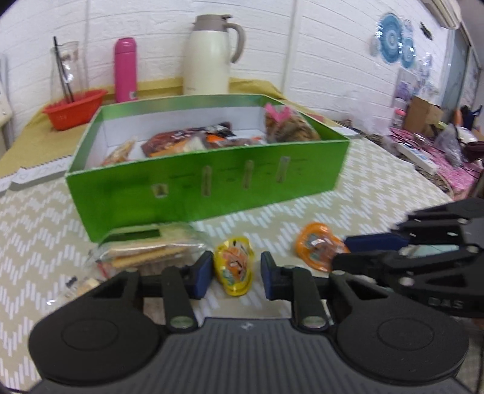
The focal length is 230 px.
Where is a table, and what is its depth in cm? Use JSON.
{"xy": [348, 212], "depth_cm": 24.0}
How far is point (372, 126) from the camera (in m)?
0.82
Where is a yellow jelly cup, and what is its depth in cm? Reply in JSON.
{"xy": [233, 270], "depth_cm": 14.5}
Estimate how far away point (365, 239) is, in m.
0.17
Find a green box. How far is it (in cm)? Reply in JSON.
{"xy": [209, 185], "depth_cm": 18.3}
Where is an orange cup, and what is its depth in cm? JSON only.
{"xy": [318, 248], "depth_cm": 17.5}
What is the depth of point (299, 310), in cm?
6.6
